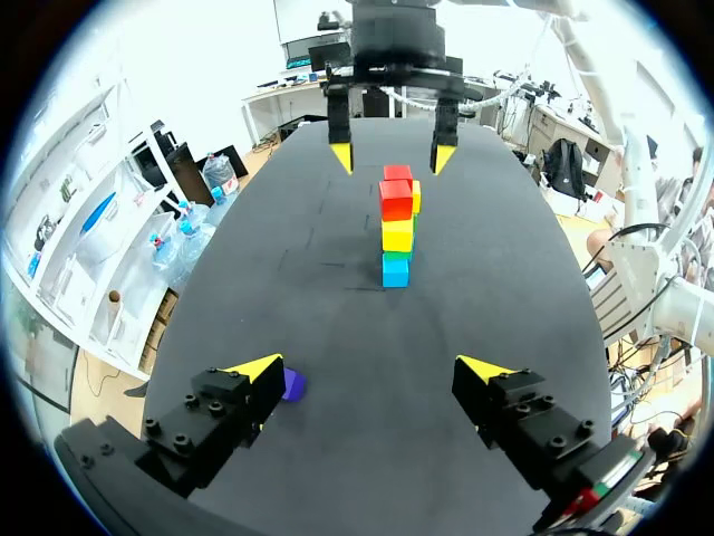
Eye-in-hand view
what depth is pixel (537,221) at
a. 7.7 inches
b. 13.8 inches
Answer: b
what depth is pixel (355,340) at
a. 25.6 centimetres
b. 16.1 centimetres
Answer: a
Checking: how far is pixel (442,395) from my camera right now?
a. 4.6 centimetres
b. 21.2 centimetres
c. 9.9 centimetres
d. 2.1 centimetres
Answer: b
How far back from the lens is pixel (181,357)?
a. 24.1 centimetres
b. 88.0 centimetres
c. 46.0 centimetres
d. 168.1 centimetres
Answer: a
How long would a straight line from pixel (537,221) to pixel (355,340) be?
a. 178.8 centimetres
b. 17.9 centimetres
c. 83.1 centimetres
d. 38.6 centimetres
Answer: d
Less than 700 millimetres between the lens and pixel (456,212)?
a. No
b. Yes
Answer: b
